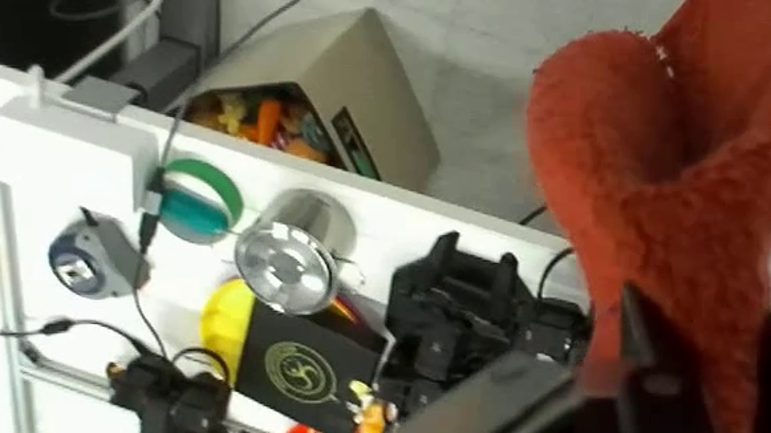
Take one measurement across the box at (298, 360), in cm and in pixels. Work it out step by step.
True size ≈ 11.4 cm
Edge pixels: (245, 341), (353, 381)
Size in pixels = √((353 − 245)² + (381 − 341)²) = 115 px
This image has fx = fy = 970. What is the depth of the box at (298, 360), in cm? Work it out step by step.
Distance = focal length × true size / size in pixels = 970 × 11.4 / 115 = 96.2 cm
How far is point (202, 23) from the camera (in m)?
1.501
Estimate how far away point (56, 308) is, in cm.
104.7
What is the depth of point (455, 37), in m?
1.463
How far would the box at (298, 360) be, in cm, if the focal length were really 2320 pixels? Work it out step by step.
Distance = focal length × true size / size in pixels = 2320 × 11.4 / 115 = 230.0 cm
